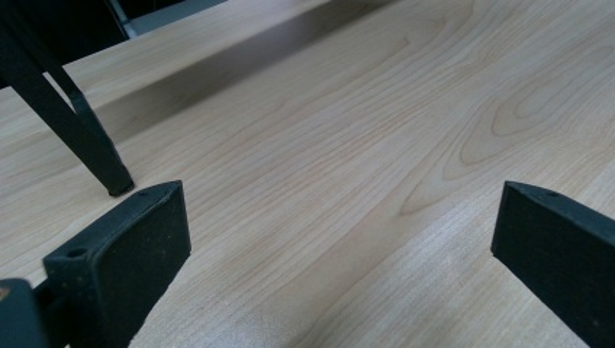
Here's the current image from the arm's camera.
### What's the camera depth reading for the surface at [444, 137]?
0.175 m

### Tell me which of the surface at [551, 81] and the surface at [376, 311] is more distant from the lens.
the surface at [551, 81]

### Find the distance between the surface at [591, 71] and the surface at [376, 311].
0.204 m

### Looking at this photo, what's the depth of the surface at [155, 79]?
0.306 m

